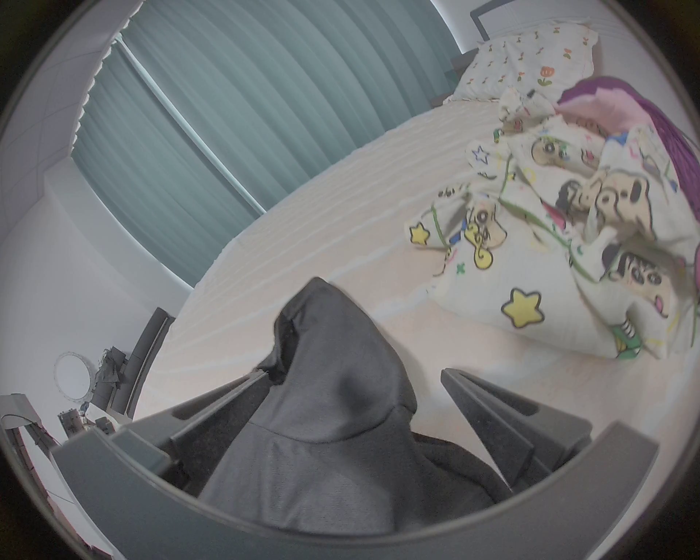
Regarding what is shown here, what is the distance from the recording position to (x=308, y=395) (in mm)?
129

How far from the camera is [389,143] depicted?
0.56 m

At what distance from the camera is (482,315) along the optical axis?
0.10 metres

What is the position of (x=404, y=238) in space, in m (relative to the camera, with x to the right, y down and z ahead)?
(0.060, -0.045, 0.198)

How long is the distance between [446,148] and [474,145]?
0.14m

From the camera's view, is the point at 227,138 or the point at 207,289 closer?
the point at 207,289

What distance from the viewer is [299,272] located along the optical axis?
0.28 metres

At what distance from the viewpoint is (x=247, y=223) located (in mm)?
1432

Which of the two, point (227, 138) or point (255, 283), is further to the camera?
point (227, 138)

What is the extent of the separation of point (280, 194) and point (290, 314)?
4.495 ft

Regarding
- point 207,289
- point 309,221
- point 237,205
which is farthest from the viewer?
point 237,205

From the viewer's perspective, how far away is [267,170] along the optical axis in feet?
3.80

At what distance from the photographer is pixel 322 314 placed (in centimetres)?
17.9

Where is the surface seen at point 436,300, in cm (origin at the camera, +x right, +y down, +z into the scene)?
(6.1, 1.5, 12.6)

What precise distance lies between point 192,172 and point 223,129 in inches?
17.02

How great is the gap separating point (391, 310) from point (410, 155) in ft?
1.28

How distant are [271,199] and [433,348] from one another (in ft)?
4.98

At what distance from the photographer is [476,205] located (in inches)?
4.20

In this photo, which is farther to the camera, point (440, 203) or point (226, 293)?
point (226, 293)

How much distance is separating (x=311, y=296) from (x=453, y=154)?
332mm

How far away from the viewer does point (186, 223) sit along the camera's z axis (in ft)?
4.45

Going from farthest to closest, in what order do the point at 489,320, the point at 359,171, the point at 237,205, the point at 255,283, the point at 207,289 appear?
the point at 237,205
the point at 207,289
the point at 359,171
the point at 255,283
the point at 489,320

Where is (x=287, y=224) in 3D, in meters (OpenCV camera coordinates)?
(-0.179, -0.161, 0.522)
